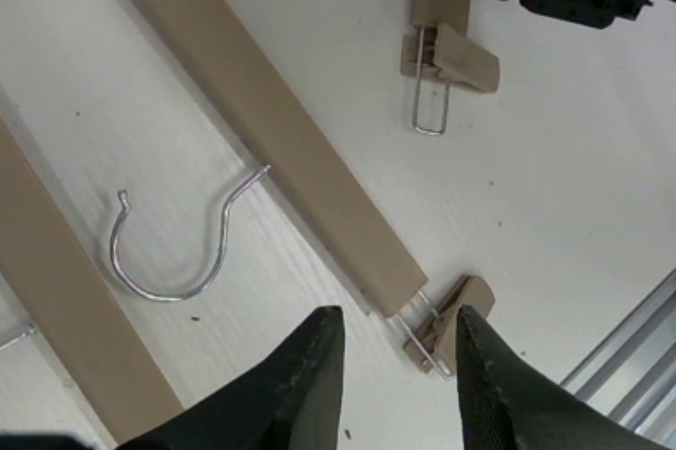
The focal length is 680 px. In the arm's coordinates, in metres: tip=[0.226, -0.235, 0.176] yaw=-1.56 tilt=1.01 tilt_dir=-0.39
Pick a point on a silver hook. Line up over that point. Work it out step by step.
Silver hook: at (256, 176)
Where the gripper would land: (203, 291)
Gap right in the image ≈ 0.023 m
Gap up in the image ≈ 0.050 m
Image right, in the arm's axes = (cos(yaw), sin(yaw)) = (cos(-1.56), sin(-1.56)) = (0.011, -1.000)
Image up, in the arm's axes = (-sin(yaw), cos(yaw)) = (1.000, 0.011)
Move = gap right × image right + gap up × image up = 0.023 × (0.011, -1.000) + 0.050 × (1.000, 0.011) = (0.050, -0.022) m
New position = tip + move = (0.226, -0.235) + (0.050, -0.022) = (0.276, -0.257) m
Distance to move = √(0.050² + (-0.022)²) = 0.055 m
Already lined up (within 0.02 m)? 0.055 ≥ 0.02, so no
